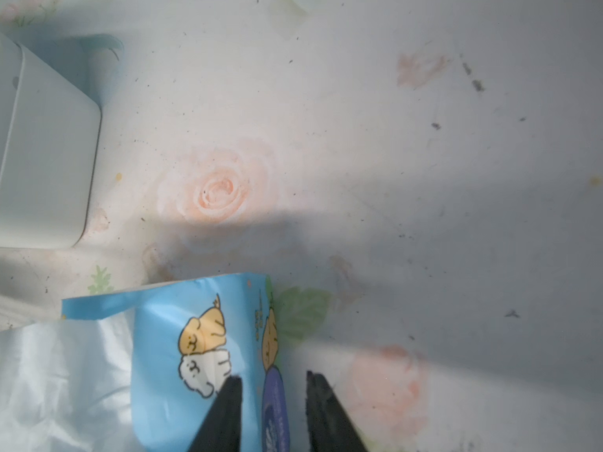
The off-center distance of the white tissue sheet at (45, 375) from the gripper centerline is 8.2 cm to the left.
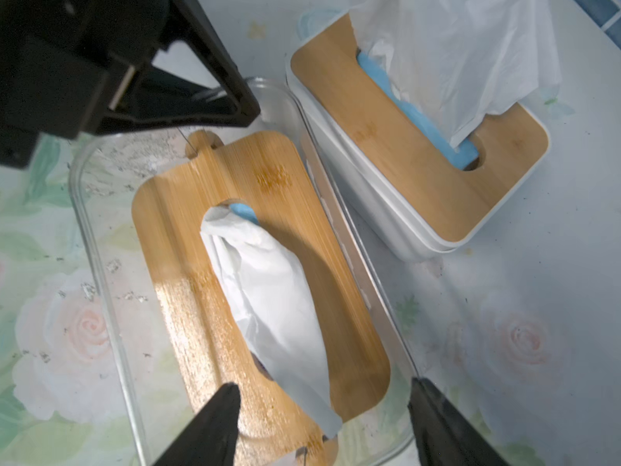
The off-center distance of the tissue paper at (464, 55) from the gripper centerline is 7.8 cm to the right.
